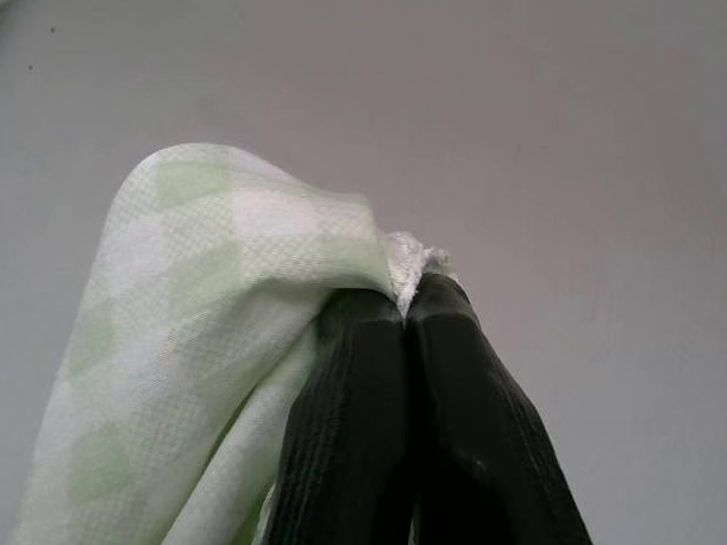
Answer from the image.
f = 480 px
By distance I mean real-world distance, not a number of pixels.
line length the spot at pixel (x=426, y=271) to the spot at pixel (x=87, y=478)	6.4 cm
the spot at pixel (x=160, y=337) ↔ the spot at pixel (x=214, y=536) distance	3.2 cm
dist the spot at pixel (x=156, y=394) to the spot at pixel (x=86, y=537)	2.4 cm
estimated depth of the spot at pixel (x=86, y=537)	7.2 cm
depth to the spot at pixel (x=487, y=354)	6.8 cm
